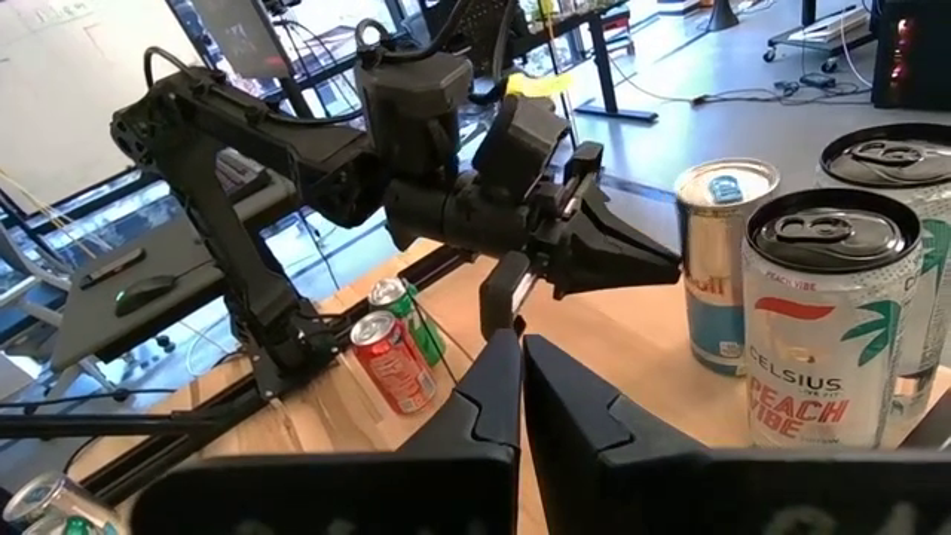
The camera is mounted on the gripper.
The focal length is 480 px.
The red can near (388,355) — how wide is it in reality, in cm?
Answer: About 5.8 cm.
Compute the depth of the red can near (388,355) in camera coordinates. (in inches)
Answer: About 21.0 in.
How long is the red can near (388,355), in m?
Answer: About 0.129 m.
